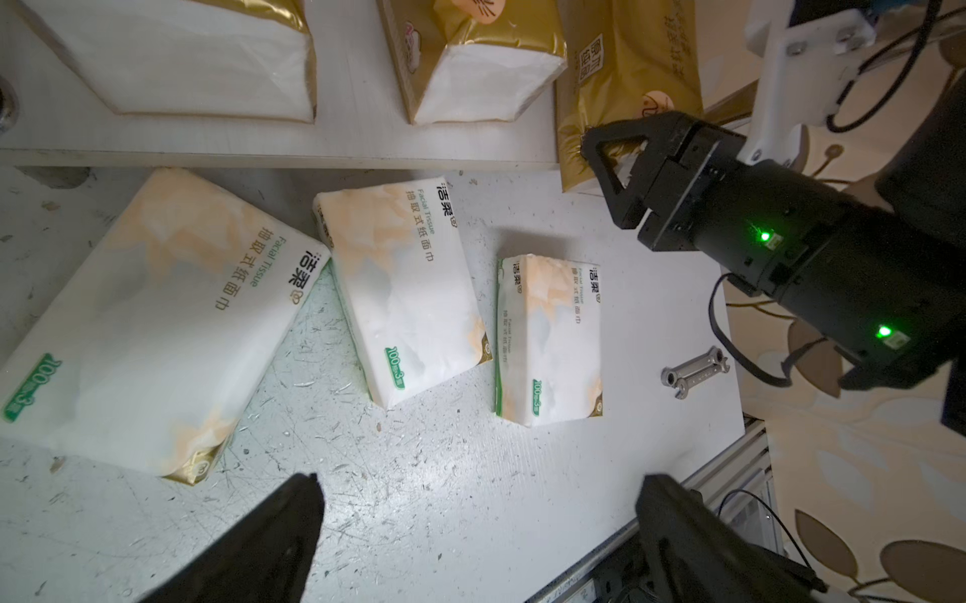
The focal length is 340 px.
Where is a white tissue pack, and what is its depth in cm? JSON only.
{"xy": [548, 292], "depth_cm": 28.2}
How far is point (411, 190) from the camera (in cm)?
23.0
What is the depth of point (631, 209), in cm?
21.7
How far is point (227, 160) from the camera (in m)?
0.178
